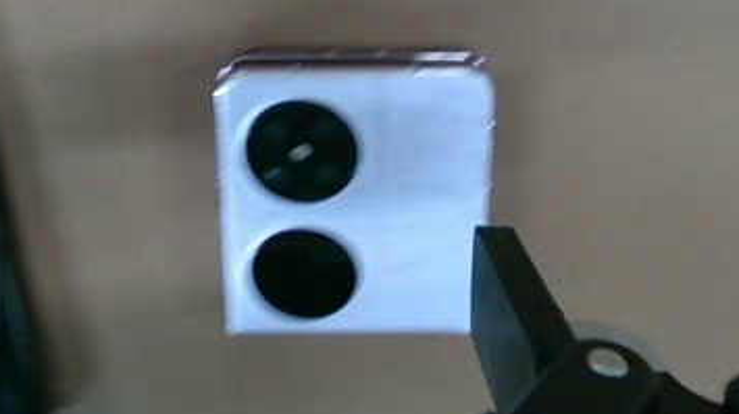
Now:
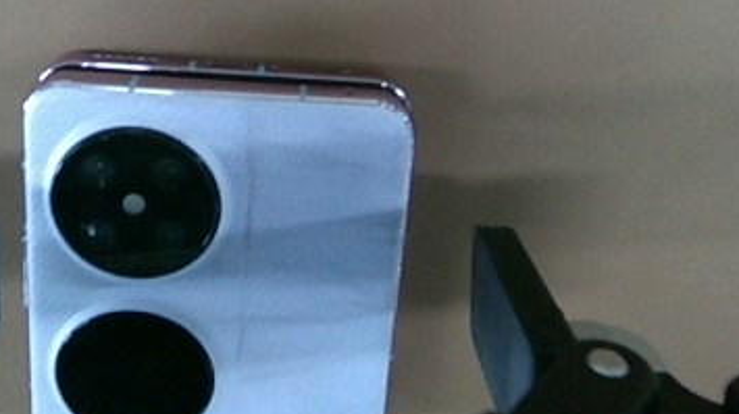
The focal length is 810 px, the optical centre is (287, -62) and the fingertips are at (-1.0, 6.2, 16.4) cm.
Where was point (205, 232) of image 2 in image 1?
[350, 169]
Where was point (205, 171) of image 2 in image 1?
[348, 127]
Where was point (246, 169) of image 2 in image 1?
[377, 124]
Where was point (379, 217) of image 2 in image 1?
[472, 152]
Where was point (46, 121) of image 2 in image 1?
[236, 100]
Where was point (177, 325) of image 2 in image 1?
[333, 235]
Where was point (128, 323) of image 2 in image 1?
[298, 236]
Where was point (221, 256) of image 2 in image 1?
[362, 185]
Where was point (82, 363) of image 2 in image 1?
[268, 266]
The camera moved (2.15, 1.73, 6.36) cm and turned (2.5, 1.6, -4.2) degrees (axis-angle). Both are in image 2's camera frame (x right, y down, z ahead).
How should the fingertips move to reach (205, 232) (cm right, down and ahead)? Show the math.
Match in image 1: (350, 169)
Lens distortion: small
Corrected for the turn = (350, 169) rotated by (-2.5, -1.6, 4.2) degrees = (309, 211)
Parallax in x = 309 - 205 = 104 px
Pixels from centre = 309 - 287 = 22 px
Depth = (focal length × move right - pixels from centre × move ahead) / parallax = (810 × 2.15 - 22 × 6.36) / 104 = (1741.5 - 139.92) / 104 = 1601.58 / 104 = 15.4 cm
Right of the camera = (x - centre x) × depth / focal length = (205 - 287) × 15.4 / 810 = -1.6 cm
Down from the camera = (y - centre y) × depth / focal length = (232 - (-62)) × 15.4 / 810 = 5.6 cm
From the fingertips = (right, down, depth) - fingertips = (-1.6, 5.6, 15.4) - (-1.0, 6.2, 16.4) = (-0.6, -0.6, -1.0) cm
Is that point where the fingertips would close? yes
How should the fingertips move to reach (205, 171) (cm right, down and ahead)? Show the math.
Match in image 1: (348, 127)
Lens distortion: small
Corrected for the turn = (348, 127) rotated by (-2.5, -1.6, 4.2) degrees = (310, 168)
Parallax in x = 310 - 205 = 105 px
Pixels from centre = 310 - 287 = 23 px
Depth = (focal length × move right - pixels from centre × move ahead) / parallax = (810 × 2.15 - 23 × 6.36) / 105 = (1741.5 - 146.28) / 105 = 1595.22 / 105 = 15.2 cm
Right of the camera = (x - centre x) × depth / focal length = (205 - 287) × 15.2 / 810 = -1.5 cm
Down from the camera = (y - centre y) × depth / focal length = (171 - (-62)) × 15.2 / 810 = 4.4 cm
From the fingertips = (right, down, depth) - fingertips = (-1.5, 4.4, 15.2) - (-1.0, 6.2, 16.4) = (-0.5, -1.8, -1.2) cm
Is that point where the fingertips would close? no
